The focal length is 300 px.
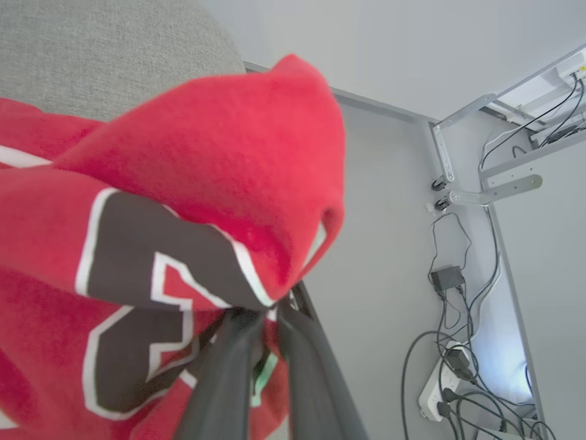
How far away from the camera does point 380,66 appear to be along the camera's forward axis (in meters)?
0.700

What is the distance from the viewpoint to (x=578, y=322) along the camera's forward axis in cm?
72.2

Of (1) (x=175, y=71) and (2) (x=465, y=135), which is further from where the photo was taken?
(2) (x=465, y=135)

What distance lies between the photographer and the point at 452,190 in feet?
3.008

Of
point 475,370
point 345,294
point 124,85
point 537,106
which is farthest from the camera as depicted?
point 537,106

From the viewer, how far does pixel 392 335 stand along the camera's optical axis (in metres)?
0.736

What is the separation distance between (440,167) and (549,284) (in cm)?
42.7

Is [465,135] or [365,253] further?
[465,135]

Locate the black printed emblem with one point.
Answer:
(148, 256)

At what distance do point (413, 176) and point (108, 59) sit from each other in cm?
85.8

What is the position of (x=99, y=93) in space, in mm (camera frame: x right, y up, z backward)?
(-157, 103, -227)

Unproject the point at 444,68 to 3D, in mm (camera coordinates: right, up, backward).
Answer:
(361, 363, -746)

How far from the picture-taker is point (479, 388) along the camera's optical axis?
2.809 feet

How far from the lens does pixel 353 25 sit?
1.929 feet

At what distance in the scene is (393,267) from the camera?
79.0cm

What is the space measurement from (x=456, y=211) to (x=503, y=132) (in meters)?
0.416

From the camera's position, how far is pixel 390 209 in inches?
33.10

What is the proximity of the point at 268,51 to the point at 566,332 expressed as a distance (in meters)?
0.927
